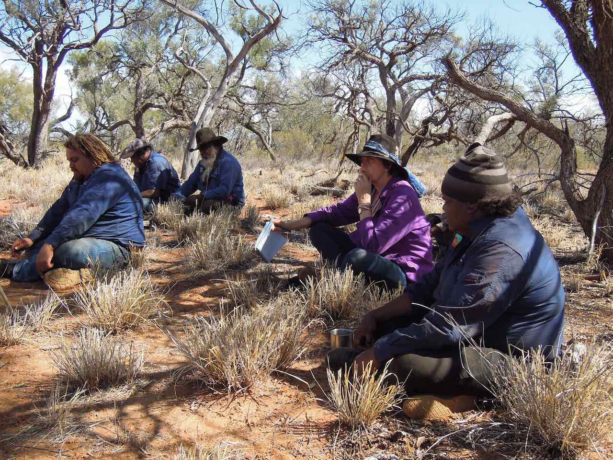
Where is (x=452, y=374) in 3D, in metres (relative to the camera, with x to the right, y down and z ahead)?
(0.72, 0.71, 2.55)

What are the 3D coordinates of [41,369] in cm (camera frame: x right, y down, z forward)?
(-159, 84, 311)

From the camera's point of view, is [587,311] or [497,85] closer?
[587,311]

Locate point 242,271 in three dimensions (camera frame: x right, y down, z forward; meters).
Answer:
(-0.65, 0.43, 5.23)

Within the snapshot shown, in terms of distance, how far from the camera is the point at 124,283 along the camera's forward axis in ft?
12.4

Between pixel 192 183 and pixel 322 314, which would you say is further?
pixel 192 183

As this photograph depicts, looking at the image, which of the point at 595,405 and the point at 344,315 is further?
the point at 344,315

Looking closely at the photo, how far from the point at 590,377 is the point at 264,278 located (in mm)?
3094

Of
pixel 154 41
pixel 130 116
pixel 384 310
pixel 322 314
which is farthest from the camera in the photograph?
pixel 130 116

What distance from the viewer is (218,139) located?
7.47 metres

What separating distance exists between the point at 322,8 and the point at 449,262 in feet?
37.5

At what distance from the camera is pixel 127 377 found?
9.53 feet

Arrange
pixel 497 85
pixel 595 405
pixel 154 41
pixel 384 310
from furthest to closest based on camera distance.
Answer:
pixel 154 41
pixel 497 85
pixel 384 310
pixel 595 405

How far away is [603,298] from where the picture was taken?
4.51 meters

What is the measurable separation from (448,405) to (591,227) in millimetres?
3656

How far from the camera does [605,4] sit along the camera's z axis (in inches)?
184

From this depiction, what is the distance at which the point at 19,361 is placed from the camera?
126 inches

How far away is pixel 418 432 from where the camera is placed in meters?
2.47

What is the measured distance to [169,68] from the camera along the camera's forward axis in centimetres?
1692

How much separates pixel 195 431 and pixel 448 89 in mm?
8924

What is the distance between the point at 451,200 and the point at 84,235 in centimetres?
369

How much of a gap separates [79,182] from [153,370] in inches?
110

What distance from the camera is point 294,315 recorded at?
3.34 metres
